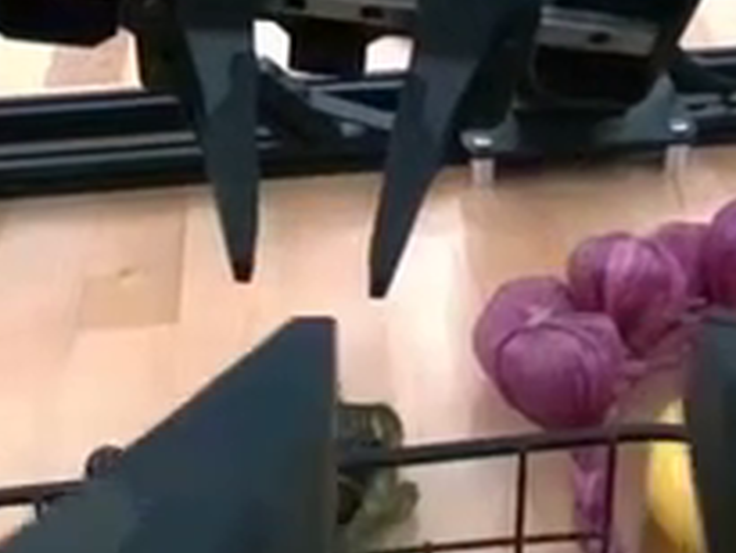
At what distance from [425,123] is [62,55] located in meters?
0.529

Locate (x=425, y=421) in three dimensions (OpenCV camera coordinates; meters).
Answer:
(0.024, 0.059, 0.493)

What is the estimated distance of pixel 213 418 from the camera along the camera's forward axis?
3.27 inches

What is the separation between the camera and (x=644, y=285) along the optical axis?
0.463 m

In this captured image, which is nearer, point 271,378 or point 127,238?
point 271,378

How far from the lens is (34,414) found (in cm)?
50.7

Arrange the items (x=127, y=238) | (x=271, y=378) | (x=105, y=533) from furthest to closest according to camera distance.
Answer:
(x=127, y=238)
(x=271, y=378)
(x=105, y=533)

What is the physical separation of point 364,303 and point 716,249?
0.541 feet

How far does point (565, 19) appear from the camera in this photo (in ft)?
1.015

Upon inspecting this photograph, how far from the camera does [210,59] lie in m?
0.266

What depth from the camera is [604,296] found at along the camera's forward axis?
0.463 metres

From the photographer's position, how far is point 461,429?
1.602 feet

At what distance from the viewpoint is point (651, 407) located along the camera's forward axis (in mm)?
470

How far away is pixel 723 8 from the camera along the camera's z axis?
740mm

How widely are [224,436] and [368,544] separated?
375 millimetres

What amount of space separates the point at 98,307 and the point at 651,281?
0.257 metres

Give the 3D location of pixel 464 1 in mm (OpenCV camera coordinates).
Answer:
(22, -62, 257)

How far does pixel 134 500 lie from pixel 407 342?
46.0 cm

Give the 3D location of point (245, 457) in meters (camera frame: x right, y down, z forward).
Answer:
(-0.008, 0.011, 0.077)

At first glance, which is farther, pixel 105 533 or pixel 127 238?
pixel 127 238

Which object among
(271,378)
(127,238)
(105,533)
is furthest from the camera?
(127,238)

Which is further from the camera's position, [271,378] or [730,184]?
[730,184]

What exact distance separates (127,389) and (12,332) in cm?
7.2
